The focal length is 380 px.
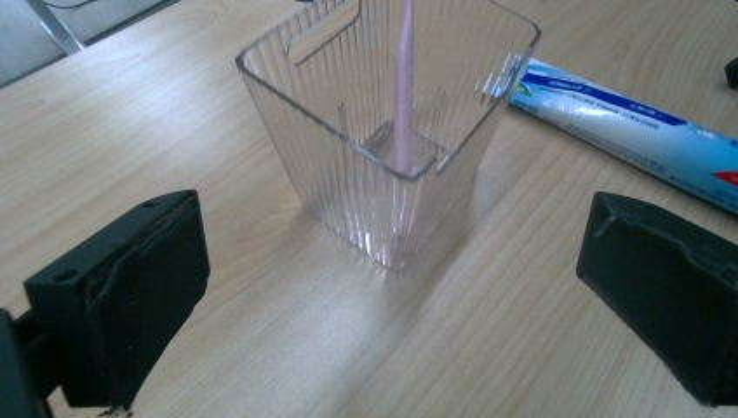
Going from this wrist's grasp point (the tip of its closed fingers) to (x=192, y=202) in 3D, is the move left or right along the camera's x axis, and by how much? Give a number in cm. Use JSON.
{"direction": "left", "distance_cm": 4.7}

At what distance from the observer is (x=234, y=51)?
33.5cm

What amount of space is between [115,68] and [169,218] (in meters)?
0.338

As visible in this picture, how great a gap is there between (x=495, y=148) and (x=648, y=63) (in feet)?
0.550

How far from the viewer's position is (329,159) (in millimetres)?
162

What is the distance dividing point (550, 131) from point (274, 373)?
248 mm

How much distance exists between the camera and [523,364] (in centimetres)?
19.9

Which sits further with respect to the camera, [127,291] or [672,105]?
[672,105]

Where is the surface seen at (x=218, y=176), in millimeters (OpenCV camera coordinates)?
(-106, -23, 266)

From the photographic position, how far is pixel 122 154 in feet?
0.913

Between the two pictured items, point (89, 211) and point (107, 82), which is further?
point (107, 82)

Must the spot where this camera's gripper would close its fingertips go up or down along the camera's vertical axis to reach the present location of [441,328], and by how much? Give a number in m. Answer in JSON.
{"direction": "down", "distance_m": 0.064}

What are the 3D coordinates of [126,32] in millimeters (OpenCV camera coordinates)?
(-229, -167, 352)

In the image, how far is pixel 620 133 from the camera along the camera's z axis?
248 mm

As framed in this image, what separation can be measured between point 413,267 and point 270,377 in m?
0.100

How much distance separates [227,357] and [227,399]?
0.068ft

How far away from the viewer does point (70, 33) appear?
1.264m

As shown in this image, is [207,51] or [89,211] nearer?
[89,211]

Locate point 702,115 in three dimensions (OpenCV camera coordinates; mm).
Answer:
(251, -70, 283)

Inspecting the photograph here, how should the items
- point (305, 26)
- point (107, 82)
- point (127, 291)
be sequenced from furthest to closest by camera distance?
point (107, 82), point (305, 26), point (127, 291)

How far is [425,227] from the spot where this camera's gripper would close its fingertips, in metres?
0.097

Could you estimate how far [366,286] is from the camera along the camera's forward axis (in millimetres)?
222

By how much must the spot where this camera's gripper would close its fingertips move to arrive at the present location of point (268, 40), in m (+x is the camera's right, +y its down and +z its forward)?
(-0.053, -0.074, 0.049)

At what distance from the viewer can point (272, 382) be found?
197mm

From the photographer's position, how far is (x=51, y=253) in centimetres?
23.8

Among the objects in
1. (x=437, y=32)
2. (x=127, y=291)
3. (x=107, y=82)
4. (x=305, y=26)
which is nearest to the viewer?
(x=127, y=291)

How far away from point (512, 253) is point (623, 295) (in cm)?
16.0
